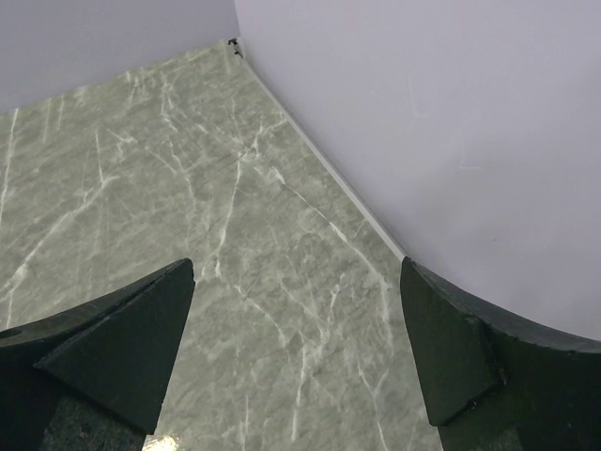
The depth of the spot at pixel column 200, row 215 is 17.4 inches.
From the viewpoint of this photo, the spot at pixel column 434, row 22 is 10.5 inches away.
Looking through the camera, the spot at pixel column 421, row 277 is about 4.7 inches away.
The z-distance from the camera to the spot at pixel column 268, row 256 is 16.3 inches.
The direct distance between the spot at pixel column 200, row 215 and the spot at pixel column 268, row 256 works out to 3.9 inches.
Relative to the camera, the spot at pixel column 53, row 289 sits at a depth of 15.4 inches.
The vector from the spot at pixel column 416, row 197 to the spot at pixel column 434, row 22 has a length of 6.8 inches.
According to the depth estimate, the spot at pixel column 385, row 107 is 14.4 inches from the camera.
